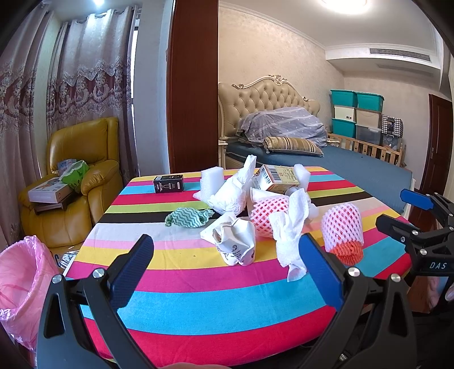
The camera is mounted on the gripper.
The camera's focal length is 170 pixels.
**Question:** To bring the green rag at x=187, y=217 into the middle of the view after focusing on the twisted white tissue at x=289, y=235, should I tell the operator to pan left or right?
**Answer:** left

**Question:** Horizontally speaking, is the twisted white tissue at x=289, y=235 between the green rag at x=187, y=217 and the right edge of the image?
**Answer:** yes

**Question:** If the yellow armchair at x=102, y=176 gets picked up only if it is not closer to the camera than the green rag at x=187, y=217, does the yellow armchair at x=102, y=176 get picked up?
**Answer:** yes

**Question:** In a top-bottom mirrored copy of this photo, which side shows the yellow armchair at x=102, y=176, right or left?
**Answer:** left

